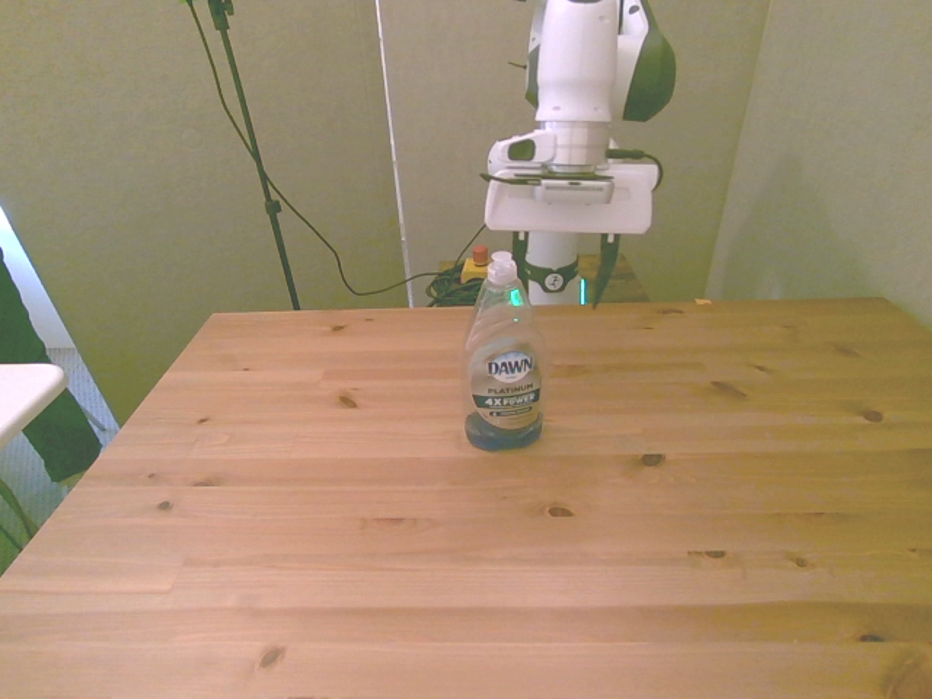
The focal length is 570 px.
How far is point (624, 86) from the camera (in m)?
0.677
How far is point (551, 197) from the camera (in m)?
0.674
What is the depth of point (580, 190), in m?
0.669
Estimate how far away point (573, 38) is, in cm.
59.0
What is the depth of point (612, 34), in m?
0.596
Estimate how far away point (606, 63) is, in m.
0.602
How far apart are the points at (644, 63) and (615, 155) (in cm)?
11.5
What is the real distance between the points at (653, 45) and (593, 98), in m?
0.131
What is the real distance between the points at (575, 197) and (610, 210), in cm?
4.4
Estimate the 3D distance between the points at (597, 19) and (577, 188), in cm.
17.1
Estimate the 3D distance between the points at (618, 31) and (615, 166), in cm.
13.7
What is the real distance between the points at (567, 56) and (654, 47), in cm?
14.3
